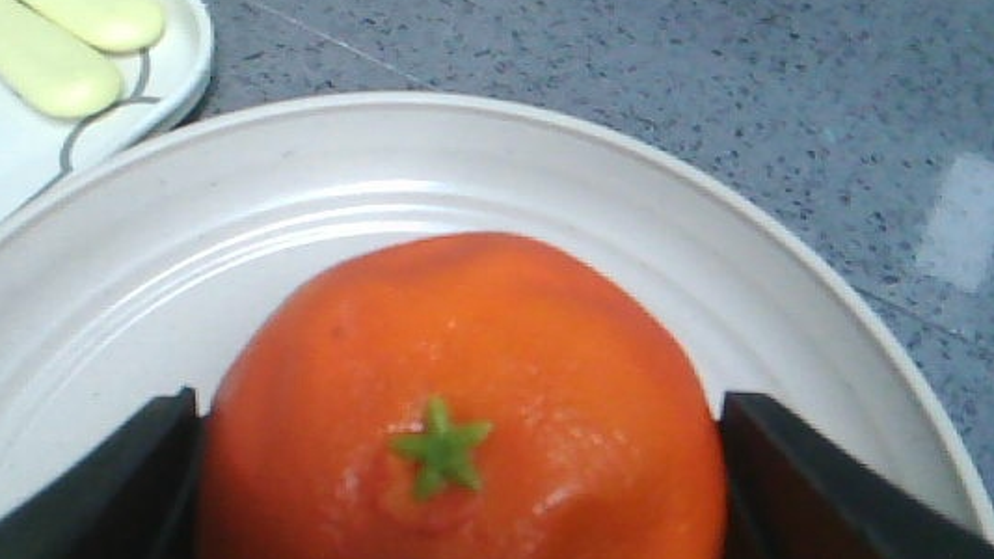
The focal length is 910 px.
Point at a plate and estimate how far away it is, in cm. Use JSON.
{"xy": [120, 293], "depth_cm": 18.9}
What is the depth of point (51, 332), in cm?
18.2
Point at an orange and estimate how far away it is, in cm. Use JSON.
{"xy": [460, 517], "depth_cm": 8.6}
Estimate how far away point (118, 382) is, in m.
0.183
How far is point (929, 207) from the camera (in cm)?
22.4
